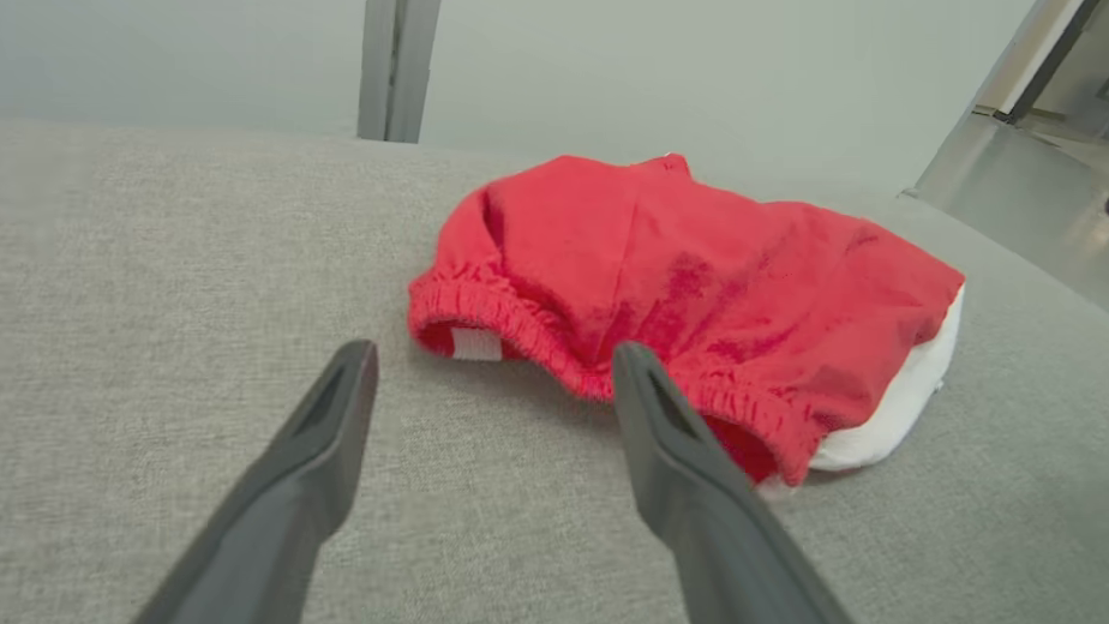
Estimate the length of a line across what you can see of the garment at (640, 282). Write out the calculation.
Real span ≈ 22.3 cm
Endpoints: (456, 208), (931, 399)
Span in the image = √((931 - 456)² + (399 - 208)²) = 512 px
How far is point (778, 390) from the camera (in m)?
0.194
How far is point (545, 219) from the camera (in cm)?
23.9
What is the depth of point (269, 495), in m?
0.073
